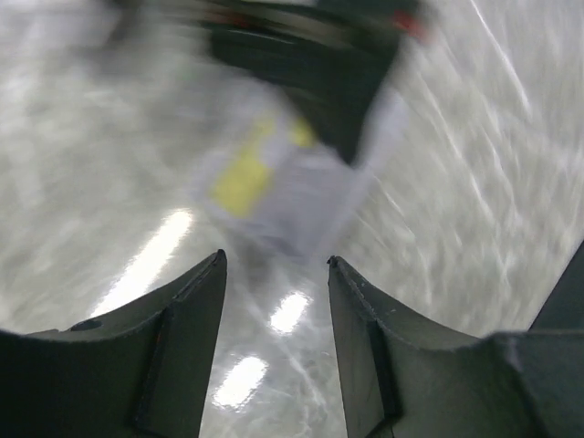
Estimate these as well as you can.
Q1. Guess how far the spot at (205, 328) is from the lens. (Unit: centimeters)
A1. Around 11.9 centimeters.

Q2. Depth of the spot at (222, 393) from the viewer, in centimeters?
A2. It's about 25.4 centimeters away.

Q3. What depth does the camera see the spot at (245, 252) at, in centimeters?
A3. The spot at (245, 252) sits about 25.9 centimeters away.

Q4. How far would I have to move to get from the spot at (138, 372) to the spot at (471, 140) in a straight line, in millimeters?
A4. My estimate is 304 millimeters.

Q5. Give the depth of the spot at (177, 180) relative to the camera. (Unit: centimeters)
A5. Roughly 25.2 centimeters.

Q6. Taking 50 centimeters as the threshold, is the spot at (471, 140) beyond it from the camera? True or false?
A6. false

